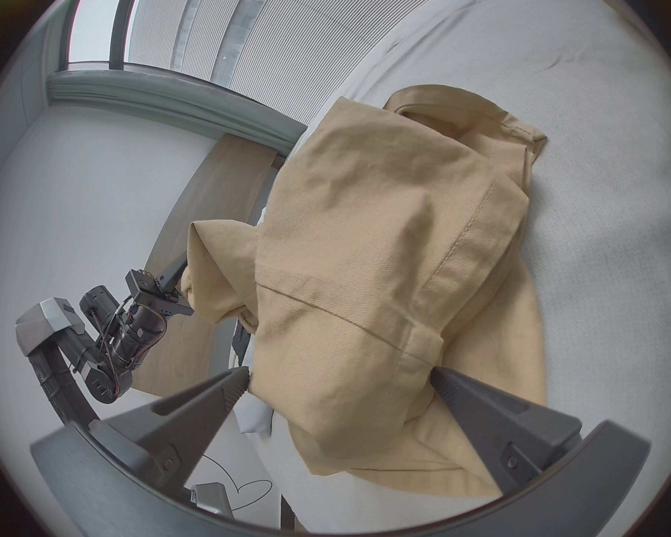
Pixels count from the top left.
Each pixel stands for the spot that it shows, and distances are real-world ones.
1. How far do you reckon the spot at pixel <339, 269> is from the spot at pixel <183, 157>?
1442mm
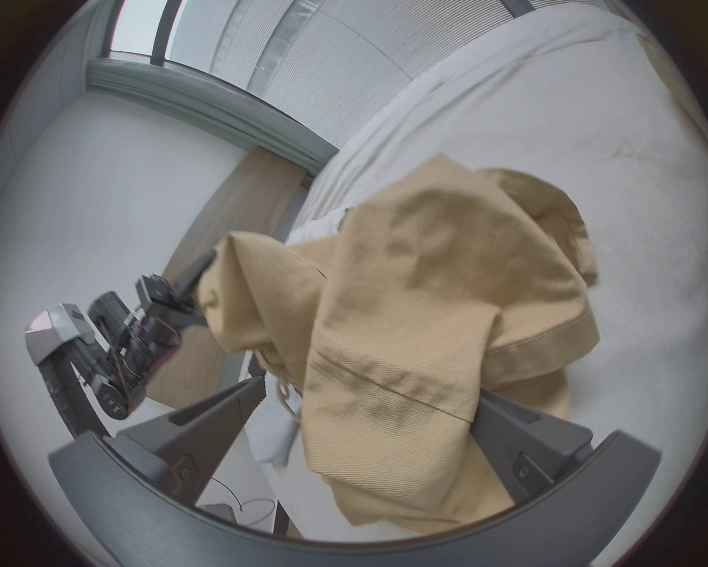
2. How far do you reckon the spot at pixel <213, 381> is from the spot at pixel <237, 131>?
1407mm
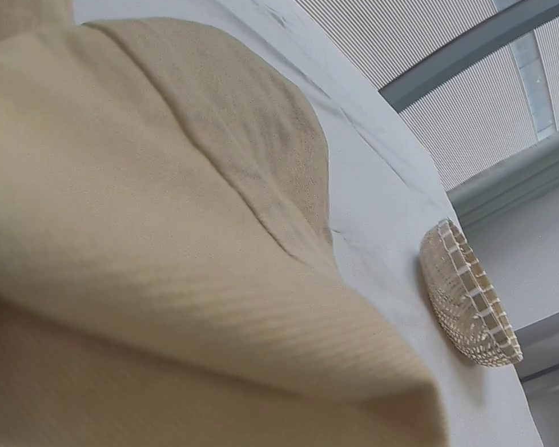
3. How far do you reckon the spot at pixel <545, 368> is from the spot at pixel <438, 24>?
2313mm
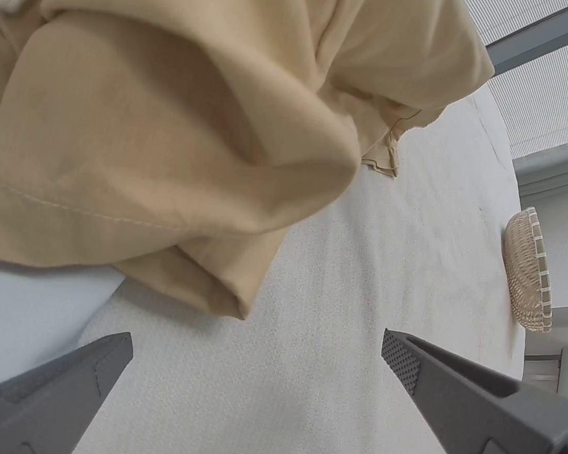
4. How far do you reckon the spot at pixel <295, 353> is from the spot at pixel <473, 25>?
180mm
